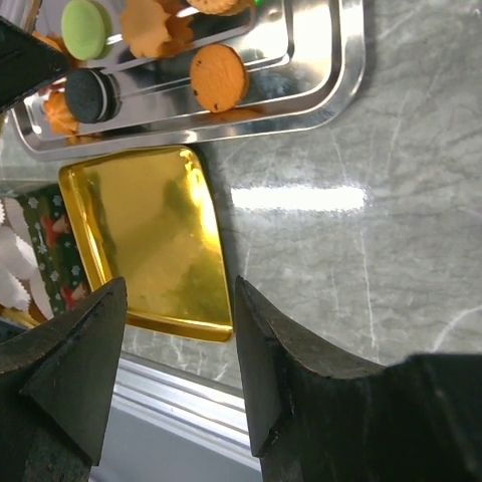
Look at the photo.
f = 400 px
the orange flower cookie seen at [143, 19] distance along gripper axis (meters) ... 0.211
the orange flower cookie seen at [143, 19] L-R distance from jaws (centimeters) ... 3.1 to the left
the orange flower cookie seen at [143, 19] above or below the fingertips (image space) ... above
